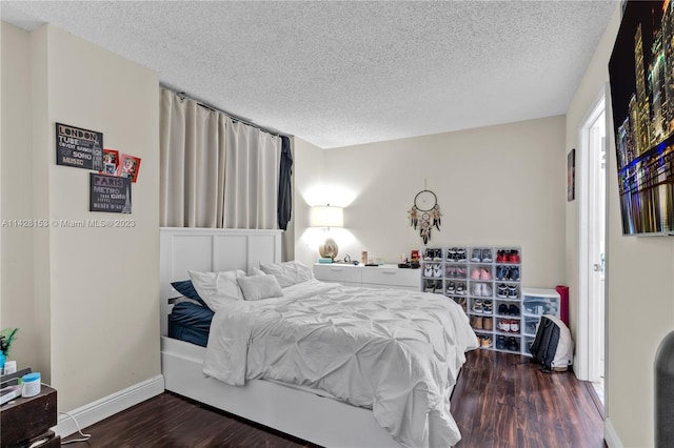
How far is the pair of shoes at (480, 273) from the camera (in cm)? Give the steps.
Opposite edges: (470, 273), (491, 274)
Real size ≈ 24.2 cm
Size in the image = sqrt((491 - 470)^2 + (274 - 273)^2) = 21 px
Focal length ≈ 330 px
Depth = focal length * real size / size in the image = 330 * 24.2 / 21 = 380.3 cm
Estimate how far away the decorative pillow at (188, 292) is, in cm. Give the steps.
Opposite edges: (172, 282), (206, 305)
Real size ≈ 35.9 cm
Size in the image = sqrt((206 - 172)^2 + (305 - 282)^2) = 41 px
Depth = focal length * real size / size in the image = 330 * 35.9 / 41 = 289.0 cm
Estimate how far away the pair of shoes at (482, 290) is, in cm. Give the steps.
Opposite edges: (471, 289), (492, 290)
Real size ≈ 25.0 cm
Size in the image = sqrt((492 - 471)^2 + (290 - 289)^2) = 21 px
Depth = focal length * real size / size in the image = 330 * 25.0 / 21 = 392.9 cm
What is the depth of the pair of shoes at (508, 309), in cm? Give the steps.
Opposite edges: (497, 308), (520, 310)
Real size ≈ 25.4 cm
Size in the image = sqrt((520 - 497)^2 + (310 - 308)^2) = 23 px
Depth = focal length * real size / size in the image = 330 * 25.4 / 23 = 364.4 cm
